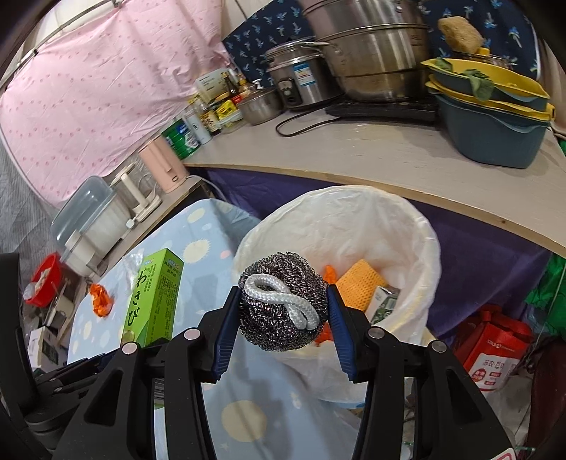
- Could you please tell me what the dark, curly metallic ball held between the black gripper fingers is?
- A steel wool scourer
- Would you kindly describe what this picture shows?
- A black two-fingered gripper holds a round, dark object in front of a white-lined bin in a cluttered kitchen, with metal pots and stacked basins on the counter behind.
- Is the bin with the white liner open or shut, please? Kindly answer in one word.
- Open
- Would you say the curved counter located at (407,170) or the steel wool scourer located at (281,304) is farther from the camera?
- the curved counter
